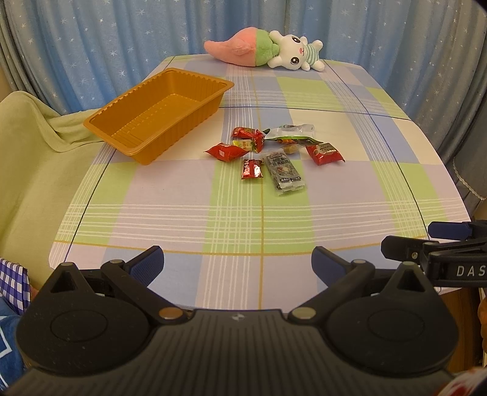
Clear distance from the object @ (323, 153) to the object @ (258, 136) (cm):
7.7
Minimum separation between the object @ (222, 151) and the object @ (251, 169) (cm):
1.1
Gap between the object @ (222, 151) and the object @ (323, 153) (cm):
10.7
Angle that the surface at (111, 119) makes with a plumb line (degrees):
14
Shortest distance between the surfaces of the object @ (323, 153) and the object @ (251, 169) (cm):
8.8
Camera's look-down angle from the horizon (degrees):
54
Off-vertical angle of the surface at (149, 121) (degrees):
89
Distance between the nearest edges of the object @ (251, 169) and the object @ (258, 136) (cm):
3.3
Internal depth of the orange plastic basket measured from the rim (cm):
6.4
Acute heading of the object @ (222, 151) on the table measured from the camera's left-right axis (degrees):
11
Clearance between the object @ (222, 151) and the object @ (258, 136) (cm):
2.7
